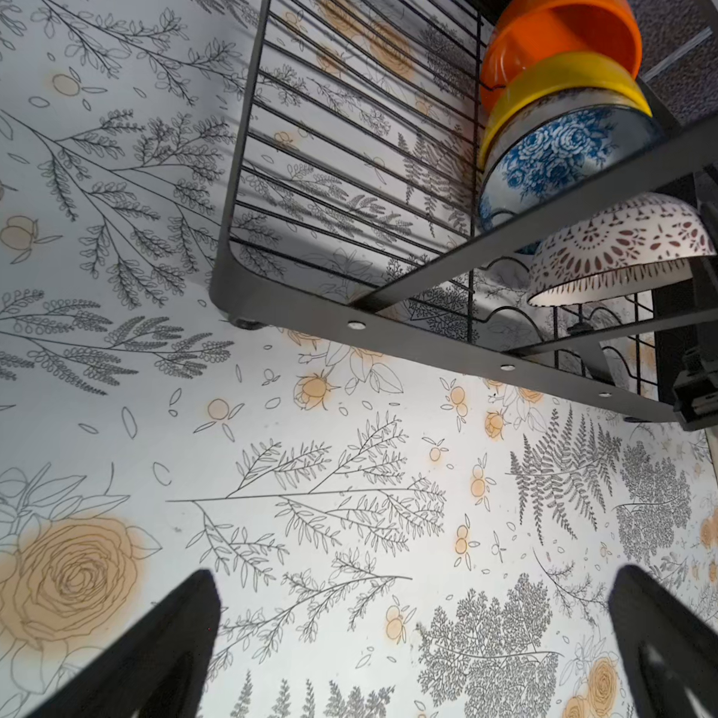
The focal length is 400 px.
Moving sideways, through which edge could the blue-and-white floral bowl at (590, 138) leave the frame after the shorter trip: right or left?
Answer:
right
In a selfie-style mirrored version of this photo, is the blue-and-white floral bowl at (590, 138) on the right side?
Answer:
no
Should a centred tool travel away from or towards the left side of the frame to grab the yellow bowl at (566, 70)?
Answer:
away from
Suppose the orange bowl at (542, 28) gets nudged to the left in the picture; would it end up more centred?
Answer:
yes
